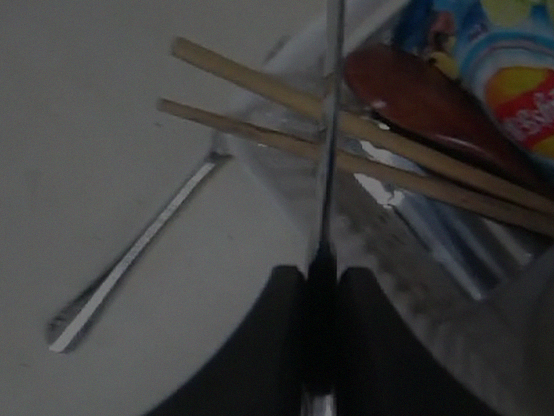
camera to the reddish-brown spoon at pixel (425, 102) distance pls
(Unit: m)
0.225 meters
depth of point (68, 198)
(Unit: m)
0.346 meters
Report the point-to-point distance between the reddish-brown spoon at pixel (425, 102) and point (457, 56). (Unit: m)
0.020 meters
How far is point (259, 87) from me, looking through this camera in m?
0.215 meters
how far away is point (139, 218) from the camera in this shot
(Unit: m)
0.336 meters
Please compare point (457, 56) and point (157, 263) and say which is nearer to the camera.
point (457, 56)
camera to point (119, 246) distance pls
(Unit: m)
0.341 meters
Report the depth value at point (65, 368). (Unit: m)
0.355 meters
